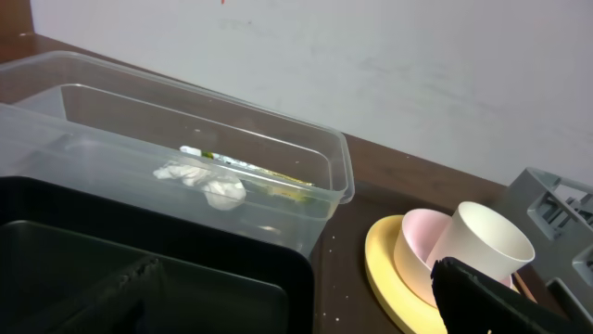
- Of point <428, 45> and point <397, 267>, which has the smaller depth?
- Point <397, 267>
- Tell me the distance from the viewpoint to point <129, 150>. Measure in mm.
- Roughly 225 millimeters
- whether point <496, 289> is farther from the viewer than point <55, 179>
Reply YES or NO.
- NO
- depth of point <79, 156>
Measure in mm.
- Roughly 230 millimeters
- Is it more than 240 millimeters from the camera to point <473, 72>? Reply YES or NO.
- YES
- What is the Euclidean distance between point <79, 156> and point <55, 179> (mm)?
- Roughly 37 millimeters
